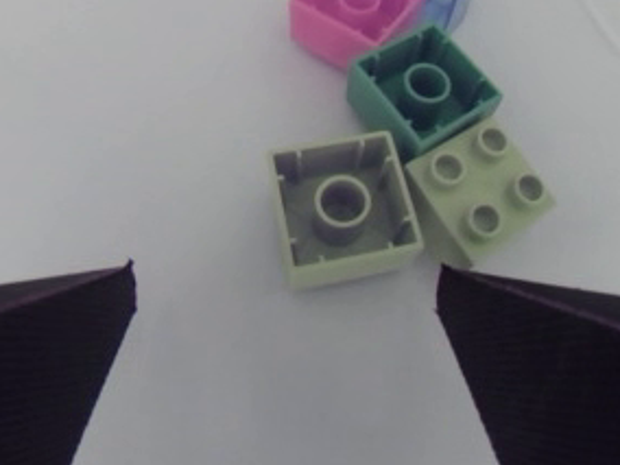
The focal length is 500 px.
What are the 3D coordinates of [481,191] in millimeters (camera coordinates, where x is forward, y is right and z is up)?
(122, 44, 10)

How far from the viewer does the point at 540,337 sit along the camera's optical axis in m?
0.070

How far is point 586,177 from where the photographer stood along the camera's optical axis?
14.4 centimetres

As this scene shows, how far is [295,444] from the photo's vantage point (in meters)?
0.120

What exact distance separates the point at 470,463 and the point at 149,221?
0.365 feet

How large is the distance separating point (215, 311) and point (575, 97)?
0.139 m

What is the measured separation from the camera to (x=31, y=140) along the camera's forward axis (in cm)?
14.5

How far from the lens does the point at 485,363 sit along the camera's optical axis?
0.288 feet

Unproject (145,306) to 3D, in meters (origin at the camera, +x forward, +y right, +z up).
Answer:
(0.130, -0.044, -0.021)

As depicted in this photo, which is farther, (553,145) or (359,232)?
(553,145)

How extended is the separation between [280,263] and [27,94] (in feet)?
0.354

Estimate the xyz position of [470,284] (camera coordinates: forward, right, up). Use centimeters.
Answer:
(9.5, 3.2, -1.1)

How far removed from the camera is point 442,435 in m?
0.121

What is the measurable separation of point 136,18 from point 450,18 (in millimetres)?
112

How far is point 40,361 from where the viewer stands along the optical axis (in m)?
0.066

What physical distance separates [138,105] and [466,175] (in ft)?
0.336

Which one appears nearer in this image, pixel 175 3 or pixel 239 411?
pixel 239 411

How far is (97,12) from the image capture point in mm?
162

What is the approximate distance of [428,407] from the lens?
0.404ft

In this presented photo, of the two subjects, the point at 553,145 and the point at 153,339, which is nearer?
the point at 153,339

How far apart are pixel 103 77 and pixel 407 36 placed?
10.1cm
